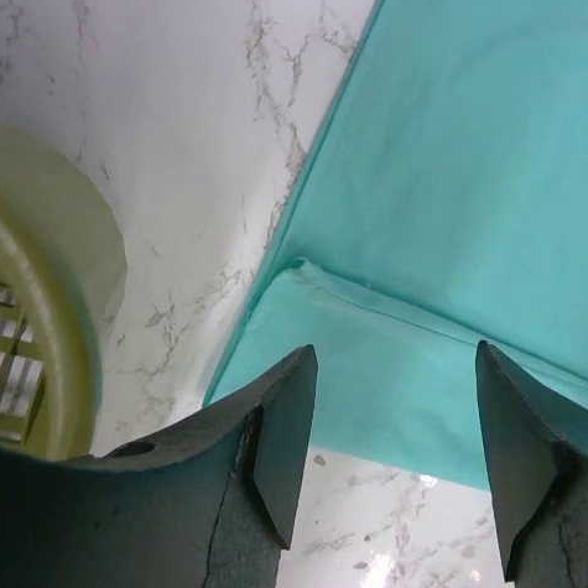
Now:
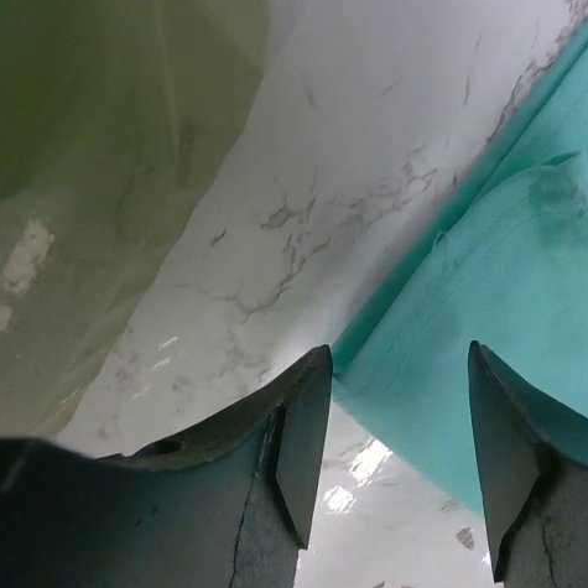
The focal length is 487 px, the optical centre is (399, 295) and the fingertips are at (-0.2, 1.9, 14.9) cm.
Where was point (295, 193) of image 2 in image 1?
[161, 303]
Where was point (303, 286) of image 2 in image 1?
[181, 352]
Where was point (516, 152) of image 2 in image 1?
[282, 252]
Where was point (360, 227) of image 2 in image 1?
[205, 312]
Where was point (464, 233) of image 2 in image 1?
[265, 304]
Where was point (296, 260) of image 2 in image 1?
[172, 339]
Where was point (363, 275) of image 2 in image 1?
[215, 338]
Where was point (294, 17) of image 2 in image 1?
[132, 208]
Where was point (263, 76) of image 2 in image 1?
[124, 241]
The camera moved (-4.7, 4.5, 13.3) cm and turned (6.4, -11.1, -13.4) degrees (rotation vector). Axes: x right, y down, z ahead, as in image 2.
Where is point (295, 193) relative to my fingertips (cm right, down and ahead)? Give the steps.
Same point in image 1: (161, 303)
Lens distortion: small
Without the rotation = (161, 303) rotated by (-6.4, 11.1, 13.4) degrees = (266, 314)
Parallax in y = 314 - 193 = 121 px
Pixels from centre = 314 - 295 = 19 px
Depth = (focal length * move down - pixels from centre * move ahead) / parallax = (487 * 4.5 - 19 * 13.3) / 121 = (2191.5 - 252.7) / 121 = 1938.8 / 121 = 16.0 cm
Right of the camera = (x - centre x) * depth / focal length = (295 - 399) * 16.0 / 487 = -3.4 cm
Down from the camera = (y - centre y) * depth / focal length = (193 - 295) * 16.0 / 487 = -3.4 cm
Offset = (right, down, depth) - fingertips = (-3.4, -3.4, 16.0) - (-0.2, 1.9, 14.9) = (-3.2, -5.3, 1.1) cm
Between the fingers? no
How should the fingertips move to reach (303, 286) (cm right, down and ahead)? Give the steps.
Same point in image 1: (181, 352)
Lens distortion: small
Without the rotation = (181, 352) rotated by (-6.4, 11.1, 13.4) degrees = (271, 363)
Parallax in y = 363 - 286 = 77 px
Pixels from centre = 363 - 295 = 68 px
Depth = (focal length * move down - pixels from centre * move ahead) / parallax = (487 * 4.5 - 68 * 13.3) / 77 = (2191.5 - 904.4) / 77 = 1287.1 / 77 = 16.7 cm
Right of the camera = (x - centre x) * depth / focal length = (303 - 399) * 16.7 / 487 = -3.3 cm
Down from the camera = (y - centre y) * depth / focal length = (286 - 295) * 16.7 / 487 = -0.3 cm
Offset = (right, down, depth) - fingertips = (-3.3, -0.3, 16.7) - (-0.2, 1.9, 14.9) = (-3.1, -2.2, 1.8) cm
Between the fingers? no
